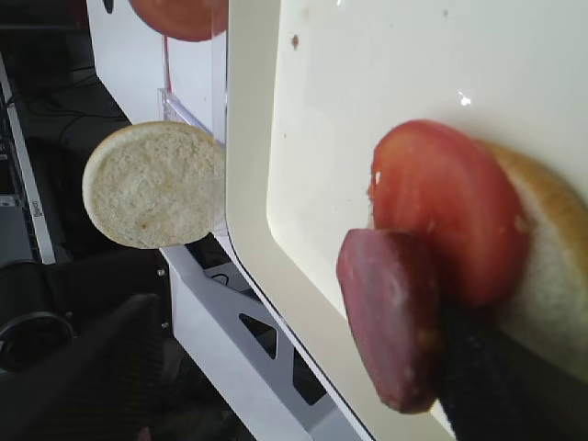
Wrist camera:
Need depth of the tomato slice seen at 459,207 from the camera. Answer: about 12.0 cm
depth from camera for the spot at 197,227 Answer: about 31.2 cm
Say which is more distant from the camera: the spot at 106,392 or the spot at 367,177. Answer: the spot at 367,177
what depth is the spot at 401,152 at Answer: about 14.0 cm
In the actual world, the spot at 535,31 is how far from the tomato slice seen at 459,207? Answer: about 4.9 cm
